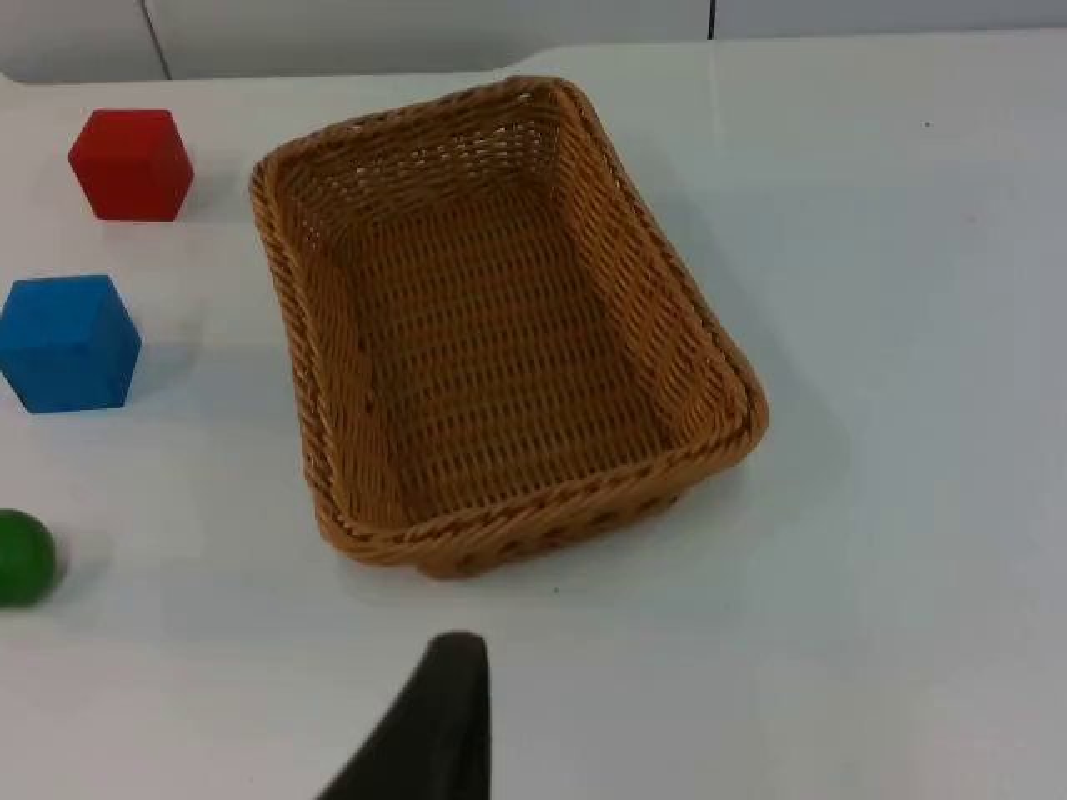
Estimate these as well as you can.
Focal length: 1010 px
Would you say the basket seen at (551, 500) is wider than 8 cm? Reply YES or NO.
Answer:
YES
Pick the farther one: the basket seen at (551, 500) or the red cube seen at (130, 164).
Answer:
The red cube
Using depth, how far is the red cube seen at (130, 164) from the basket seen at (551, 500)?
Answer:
35.6 cm
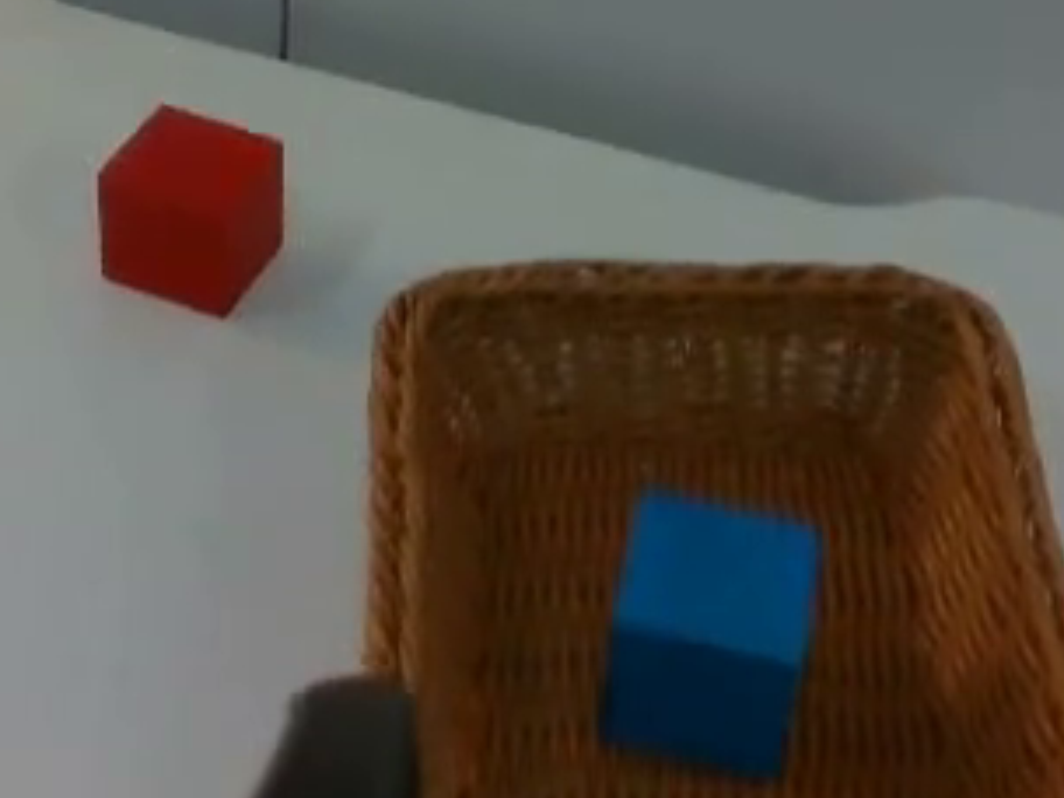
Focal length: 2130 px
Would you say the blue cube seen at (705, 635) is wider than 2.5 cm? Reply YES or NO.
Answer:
YES
